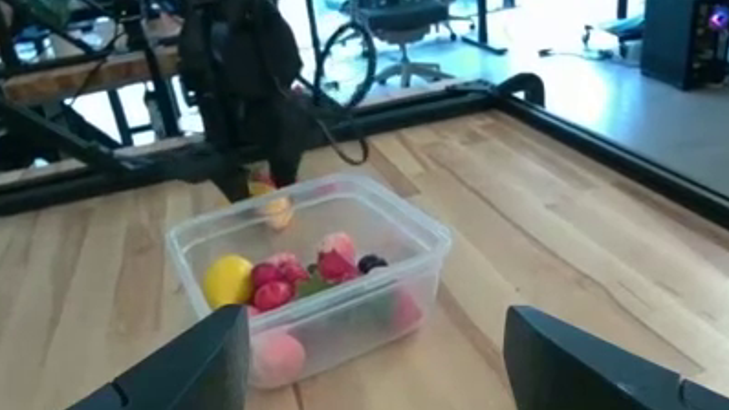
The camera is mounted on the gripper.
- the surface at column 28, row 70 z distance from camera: 163.7 centimetres
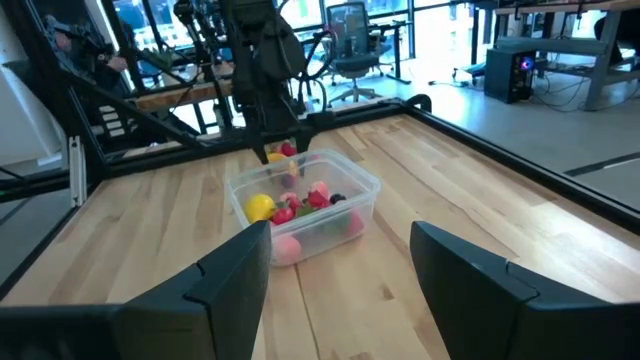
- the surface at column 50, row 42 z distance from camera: 60.4 centimetres
